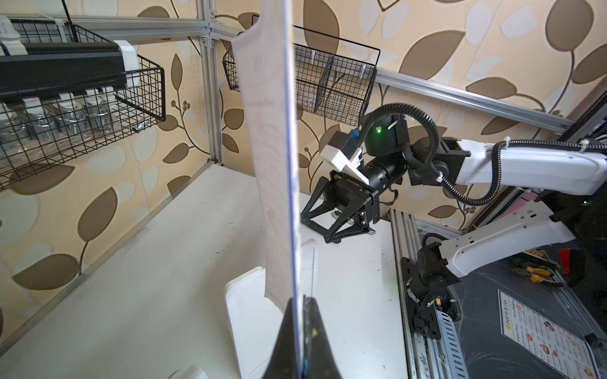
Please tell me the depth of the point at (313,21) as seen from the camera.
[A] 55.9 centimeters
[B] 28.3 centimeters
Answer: A
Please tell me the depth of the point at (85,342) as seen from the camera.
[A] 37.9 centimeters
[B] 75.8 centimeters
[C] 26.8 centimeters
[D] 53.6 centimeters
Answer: A
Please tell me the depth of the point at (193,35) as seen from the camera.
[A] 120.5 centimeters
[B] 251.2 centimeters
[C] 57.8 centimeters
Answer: C
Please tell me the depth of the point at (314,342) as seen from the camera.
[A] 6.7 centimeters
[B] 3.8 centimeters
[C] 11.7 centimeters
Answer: A
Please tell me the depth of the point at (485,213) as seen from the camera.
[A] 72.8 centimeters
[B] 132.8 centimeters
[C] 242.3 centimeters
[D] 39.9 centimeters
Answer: A
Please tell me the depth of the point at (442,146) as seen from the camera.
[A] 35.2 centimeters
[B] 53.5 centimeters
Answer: A
